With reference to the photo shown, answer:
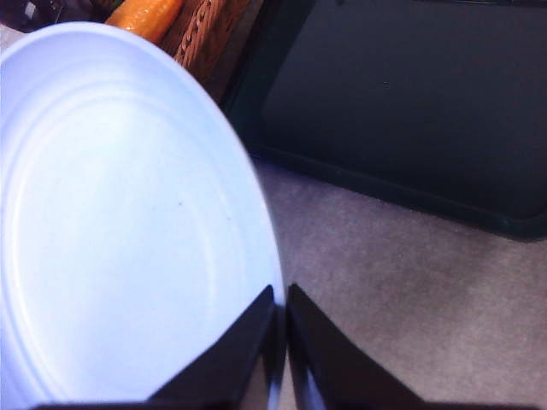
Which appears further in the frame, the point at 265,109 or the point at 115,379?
the point at 265,109

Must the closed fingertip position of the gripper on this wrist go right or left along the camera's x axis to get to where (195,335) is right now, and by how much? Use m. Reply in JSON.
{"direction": "left", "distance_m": 0.033}

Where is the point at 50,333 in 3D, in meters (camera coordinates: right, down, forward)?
(-0.104, 0.059, 0.175)

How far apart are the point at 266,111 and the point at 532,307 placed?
23.0cm

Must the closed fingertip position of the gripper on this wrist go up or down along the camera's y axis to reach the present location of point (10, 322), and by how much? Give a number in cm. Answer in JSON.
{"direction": "down", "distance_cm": 2.6}

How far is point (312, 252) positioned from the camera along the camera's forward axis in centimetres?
27.8

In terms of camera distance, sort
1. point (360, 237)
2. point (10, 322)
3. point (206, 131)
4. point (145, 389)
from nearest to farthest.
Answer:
1. point (206, 131)
2. point (145, 389)
3. point (10, 322)
4. point (360, 237)

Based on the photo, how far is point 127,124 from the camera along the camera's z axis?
0.487 feet

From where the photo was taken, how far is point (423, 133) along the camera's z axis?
10.42 inches

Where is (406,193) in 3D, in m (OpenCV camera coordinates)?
(0.084, -0.007, 0.258)

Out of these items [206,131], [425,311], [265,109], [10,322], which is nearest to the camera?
[206,131]

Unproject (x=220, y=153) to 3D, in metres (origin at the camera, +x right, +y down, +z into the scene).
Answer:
(-0.020, -0.017, 0.131)

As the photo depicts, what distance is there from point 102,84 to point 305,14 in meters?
0.237

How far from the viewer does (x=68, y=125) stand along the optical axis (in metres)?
0.161

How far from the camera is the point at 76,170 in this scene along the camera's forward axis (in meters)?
0.163

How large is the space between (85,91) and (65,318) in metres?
0.099

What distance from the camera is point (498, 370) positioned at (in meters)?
0.216

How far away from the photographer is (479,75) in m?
0.260

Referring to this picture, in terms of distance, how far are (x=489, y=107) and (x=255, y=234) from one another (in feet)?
0.670

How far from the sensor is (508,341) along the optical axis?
218 millimetres

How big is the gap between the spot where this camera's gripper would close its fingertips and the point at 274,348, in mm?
20

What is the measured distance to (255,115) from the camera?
0.326m

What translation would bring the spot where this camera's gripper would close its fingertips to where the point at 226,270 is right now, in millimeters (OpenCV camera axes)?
(-20, -6, 15)

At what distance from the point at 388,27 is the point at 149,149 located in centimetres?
23.2

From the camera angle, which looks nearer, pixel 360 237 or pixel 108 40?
pixel 108 40

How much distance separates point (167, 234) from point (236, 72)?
235 mm

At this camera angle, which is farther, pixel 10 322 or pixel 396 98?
pixel 396 98
